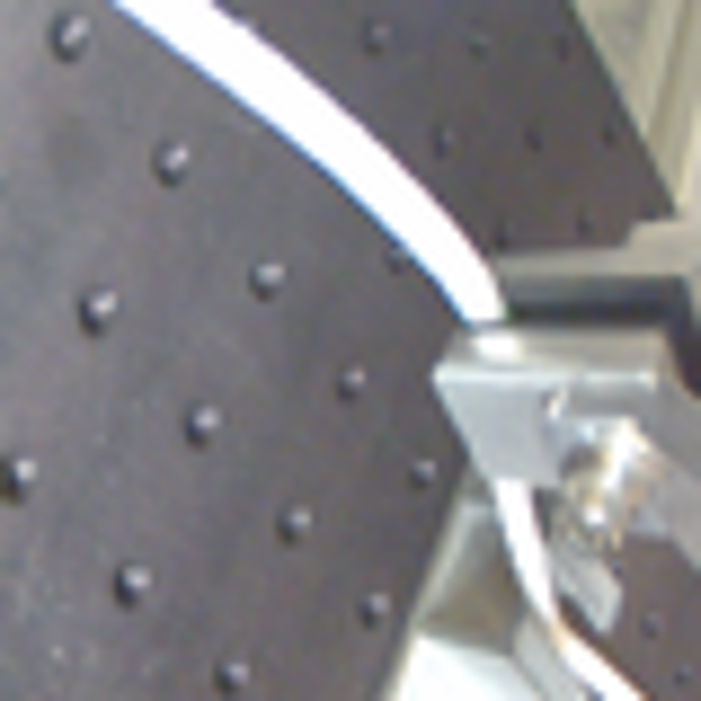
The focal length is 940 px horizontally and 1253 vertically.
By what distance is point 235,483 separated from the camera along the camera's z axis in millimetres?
168

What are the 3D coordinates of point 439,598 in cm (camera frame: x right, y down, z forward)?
(1.9, 3.9, 19.7)

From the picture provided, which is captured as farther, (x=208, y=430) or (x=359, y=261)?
(x=359, y=261)

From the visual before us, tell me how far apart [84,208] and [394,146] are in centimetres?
7.2

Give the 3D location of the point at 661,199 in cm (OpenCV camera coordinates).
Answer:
(9.2, -3.4, 27.0)

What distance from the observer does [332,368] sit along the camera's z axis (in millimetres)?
183

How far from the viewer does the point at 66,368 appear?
147mm

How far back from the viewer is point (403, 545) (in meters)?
0.195

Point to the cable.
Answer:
(252,75)

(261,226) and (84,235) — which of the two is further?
(261,226)

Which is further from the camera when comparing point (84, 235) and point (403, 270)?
point (403, 270)

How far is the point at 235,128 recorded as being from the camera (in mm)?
171

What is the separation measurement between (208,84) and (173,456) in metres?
0.051

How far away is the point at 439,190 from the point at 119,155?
0.254 feet

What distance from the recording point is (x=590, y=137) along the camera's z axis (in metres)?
0.245

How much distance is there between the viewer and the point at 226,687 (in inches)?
6.50

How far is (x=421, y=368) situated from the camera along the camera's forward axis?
0.654ft
